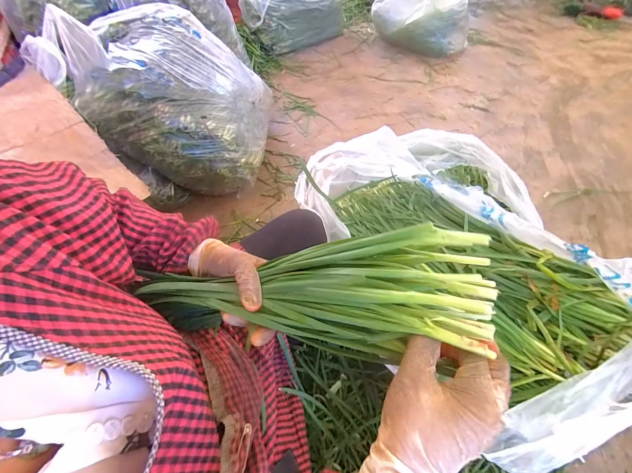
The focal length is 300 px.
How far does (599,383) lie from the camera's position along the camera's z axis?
40.1 centimetres

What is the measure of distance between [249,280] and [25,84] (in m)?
1.14

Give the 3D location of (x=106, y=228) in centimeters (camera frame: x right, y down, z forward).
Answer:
(-22.9, -0.9, 32.2)

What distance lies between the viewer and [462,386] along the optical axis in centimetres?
21.9

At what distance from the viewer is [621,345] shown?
42.3cm

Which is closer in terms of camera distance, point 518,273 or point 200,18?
point 518,273

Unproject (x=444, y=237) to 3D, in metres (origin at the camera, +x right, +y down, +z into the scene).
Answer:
(0.117, 0.001, 0.269)

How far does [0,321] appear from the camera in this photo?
0.18 m

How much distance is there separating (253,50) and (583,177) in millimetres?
1998

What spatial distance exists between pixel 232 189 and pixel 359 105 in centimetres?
84.6

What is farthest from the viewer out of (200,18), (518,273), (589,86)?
(589,86)

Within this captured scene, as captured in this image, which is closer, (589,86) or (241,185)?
(241,185)

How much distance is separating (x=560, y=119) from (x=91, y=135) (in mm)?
2115

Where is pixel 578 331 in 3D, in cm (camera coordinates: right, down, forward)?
(40.1, 14.5, 45.1)

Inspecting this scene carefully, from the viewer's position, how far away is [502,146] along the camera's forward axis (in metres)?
1.42

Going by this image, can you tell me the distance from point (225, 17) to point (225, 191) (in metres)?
0.96

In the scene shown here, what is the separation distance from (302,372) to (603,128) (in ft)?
6.29

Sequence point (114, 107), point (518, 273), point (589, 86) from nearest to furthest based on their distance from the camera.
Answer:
1. point (518, 273)
2. point (114, 107)
3. point (589, 86)

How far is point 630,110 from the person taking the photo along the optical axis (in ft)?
5.46

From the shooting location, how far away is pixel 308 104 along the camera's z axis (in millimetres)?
1601

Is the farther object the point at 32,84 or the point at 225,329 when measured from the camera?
the point at 32,84

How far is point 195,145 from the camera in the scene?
0.98 metres

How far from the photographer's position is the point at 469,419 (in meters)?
0.21
